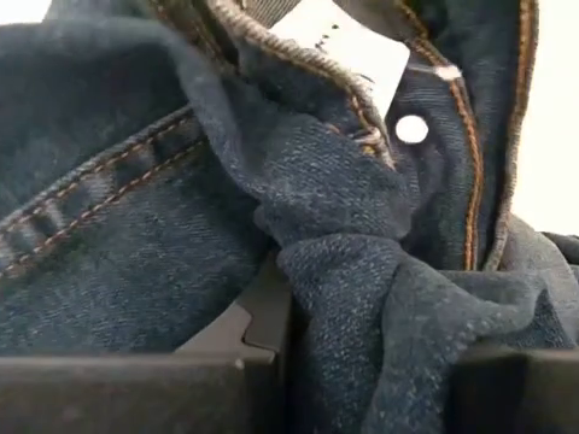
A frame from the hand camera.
the spot at pixel (171,233)/the spot at pixel (317,414) farther from lens	The spot at pixel (171,233).
camera-to-jeans @ (139,217) distance	109 millimeters.
the spot at pixel (230,88) observed depth	105 millimeters.
the spot at pixel (171,233) ↔ the jeans @ (139,217) distance	10 millimeters.
